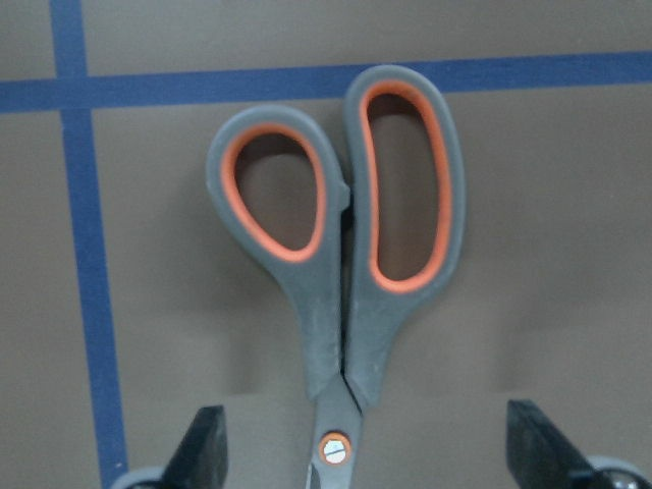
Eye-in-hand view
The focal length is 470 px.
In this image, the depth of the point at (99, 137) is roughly 6 inches.
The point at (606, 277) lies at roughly 6 inches from the camera.
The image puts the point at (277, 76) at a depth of 6 inches.
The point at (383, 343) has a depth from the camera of 6 inches.
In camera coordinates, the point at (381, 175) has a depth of 6 inches.
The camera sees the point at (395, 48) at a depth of 6 inches.
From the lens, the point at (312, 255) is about 6 inches away.
